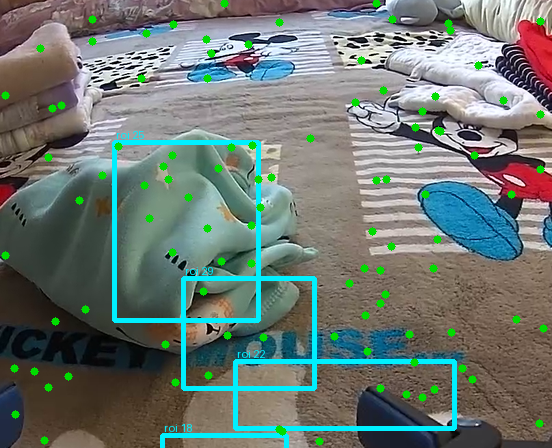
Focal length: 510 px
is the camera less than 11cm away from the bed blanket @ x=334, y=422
No
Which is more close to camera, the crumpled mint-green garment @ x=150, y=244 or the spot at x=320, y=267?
crumpled mint-green garment @ x=150, y=244
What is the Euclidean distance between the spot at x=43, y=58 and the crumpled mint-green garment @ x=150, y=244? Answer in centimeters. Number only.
43
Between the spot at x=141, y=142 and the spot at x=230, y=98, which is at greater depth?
spot at x=230, y=98
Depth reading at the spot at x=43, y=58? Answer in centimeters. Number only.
57
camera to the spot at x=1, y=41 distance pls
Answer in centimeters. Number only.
136
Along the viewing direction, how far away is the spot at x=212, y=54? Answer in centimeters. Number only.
96
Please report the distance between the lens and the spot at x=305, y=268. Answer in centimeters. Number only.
39
